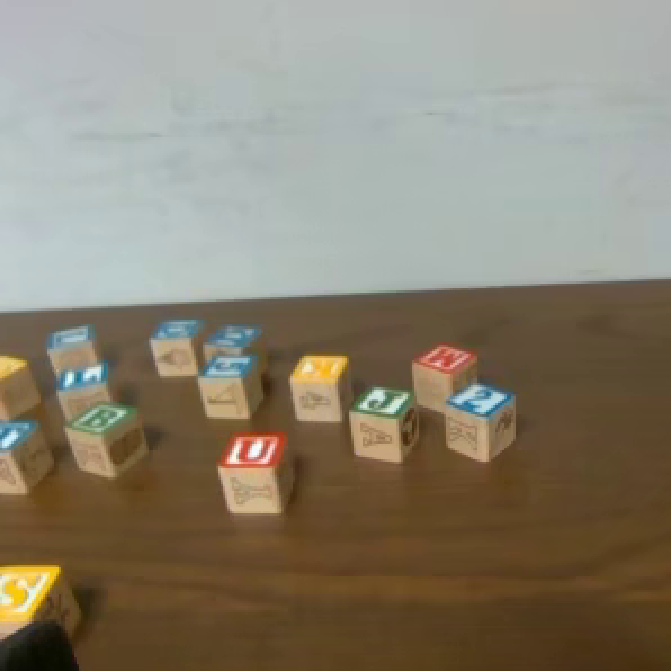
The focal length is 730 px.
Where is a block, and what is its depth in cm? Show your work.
Pixel: (255, 469)
Opposite edges: (256, 435), (256, 512)
Size in the image = 512 − 435 = 77 px
Real size ≈ 4.0 cm
Depth = focal length × real size / size in the image = 730 × 4.0 / 77 = 37.9 cm
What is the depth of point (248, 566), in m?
0.351
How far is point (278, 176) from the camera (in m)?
0.578
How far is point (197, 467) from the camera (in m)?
0.423
